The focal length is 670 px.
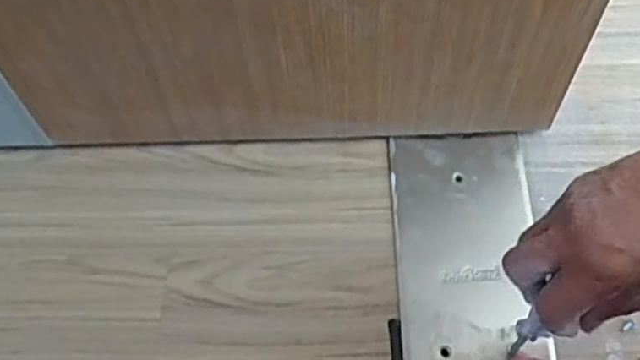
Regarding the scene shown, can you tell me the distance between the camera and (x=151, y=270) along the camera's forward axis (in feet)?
2.006

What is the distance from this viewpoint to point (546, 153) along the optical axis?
2.121 ft

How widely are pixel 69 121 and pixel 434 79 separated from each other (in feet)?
1.091

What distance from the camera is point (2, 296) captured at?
60.4 cm

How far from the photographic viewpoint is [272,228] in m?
0.628

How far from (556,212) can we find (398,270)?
0.797ft

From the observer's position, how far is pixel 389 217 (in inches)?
24.67

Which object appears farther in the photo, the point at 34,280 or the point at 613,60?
the point at 613,60

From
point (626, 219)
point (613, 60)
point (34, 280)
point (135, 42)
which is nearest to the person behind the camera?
point (626, 219)

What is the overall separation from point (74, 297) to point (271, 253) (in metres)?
0.178

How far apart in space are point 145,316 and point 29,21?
259mm

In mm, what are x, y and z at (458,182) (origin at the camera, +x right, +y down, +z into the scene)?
(133, 2, 637)

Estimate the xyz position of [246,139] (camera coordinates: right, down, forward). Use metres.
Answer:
(-0.071, -0.039, 0.657)

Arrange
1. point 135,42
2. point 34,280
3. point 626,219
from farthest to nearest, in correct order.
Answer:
point 34,280 > point 135,42 > point 626,219

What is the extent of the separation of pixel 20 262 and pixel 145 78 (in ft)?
0.684

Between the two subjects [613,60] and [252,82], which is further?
[613,60]

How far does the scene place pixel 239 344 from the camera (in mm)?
575

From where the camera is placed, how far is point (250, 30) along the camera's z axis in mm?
525

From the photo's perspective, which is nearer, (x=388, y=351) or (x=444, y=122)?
(x=388, y=351)

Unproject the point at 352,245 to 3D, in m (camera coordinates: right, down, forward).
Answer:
(0.030, 0.060, 0.616)

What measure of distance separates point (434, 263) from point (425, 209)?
5.4 centimetres

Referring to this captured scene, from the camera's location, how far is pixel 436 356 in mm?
562

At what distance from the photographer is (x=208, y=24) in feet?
1.698
